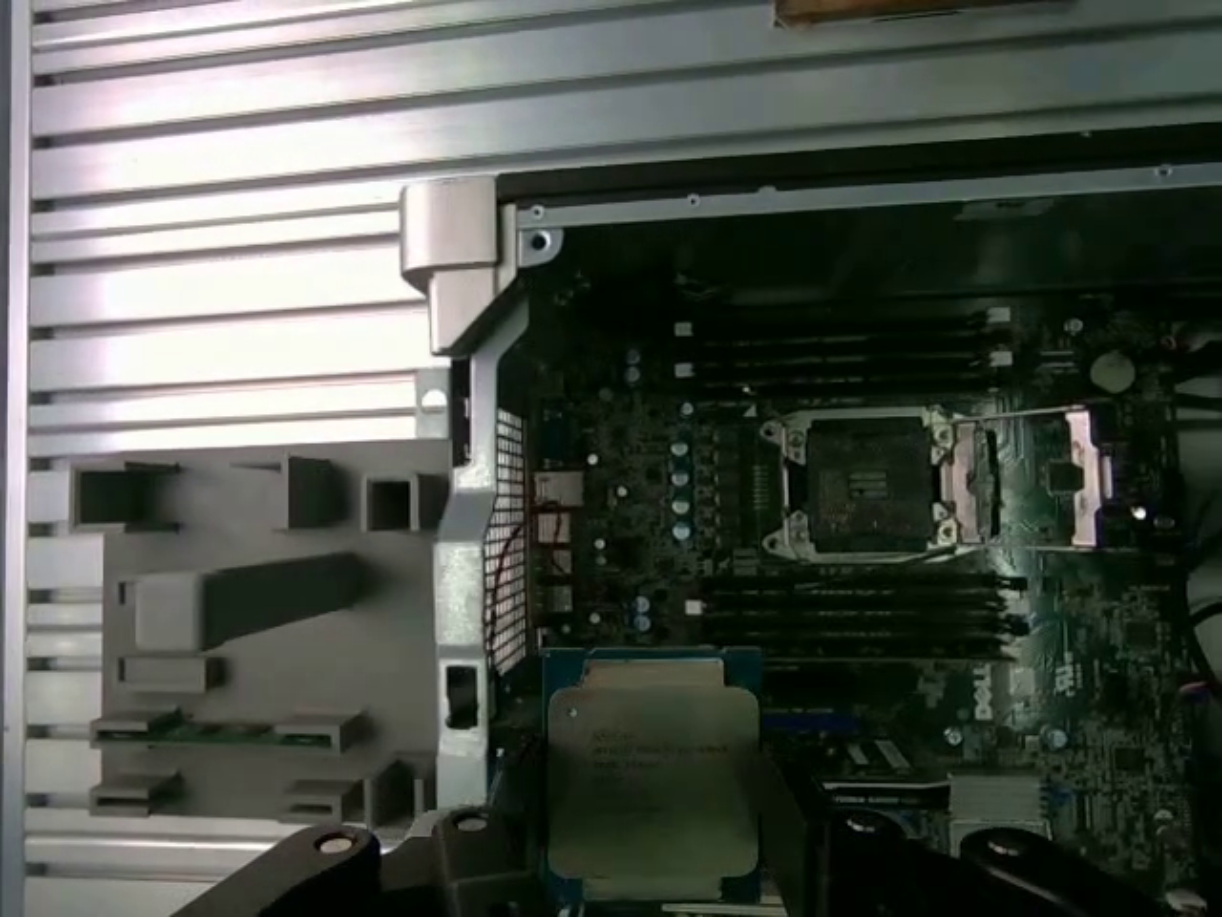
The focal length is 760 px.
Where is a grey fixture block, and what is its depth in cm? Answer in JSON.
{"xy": [188, 612], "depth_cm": 27.8}
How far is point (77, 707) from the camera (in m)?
0.44
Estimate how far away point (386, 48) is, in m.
0.43
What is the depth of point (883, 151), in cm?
22.9
